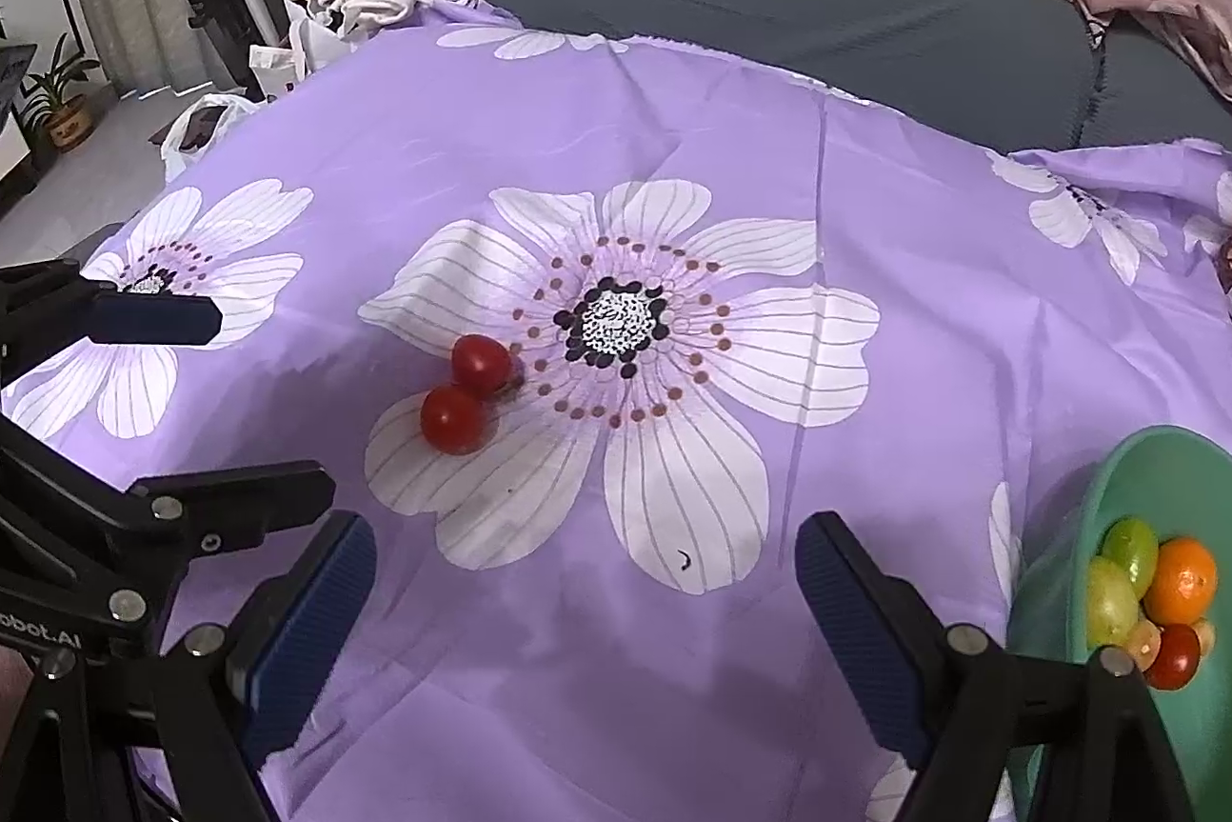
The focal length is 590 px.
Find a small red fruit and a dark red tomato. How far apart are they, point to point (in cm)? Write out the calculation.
Small red fruit: pixel (481, 363), depth ~ 24.9 cm
Dark red tomato: pixel (454, 419), depth ~ 23.5 cm
Gap across the image ~ 2.5 cm
Depth gap = 24.9 - 23.5 = 1.4 cm
Straight-line distance = sqrt(gap across the image**2 + depth gap**2) = sqrt(2.5**2 + 1.4**2) = 2.9 cm
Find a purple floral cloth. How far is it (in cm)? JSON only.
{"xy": [586, 741], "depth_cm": 16.7}
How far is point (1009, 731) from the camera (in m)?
0.048
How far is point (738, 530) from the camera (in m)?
0.215
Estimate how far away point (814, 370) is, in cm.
24.9
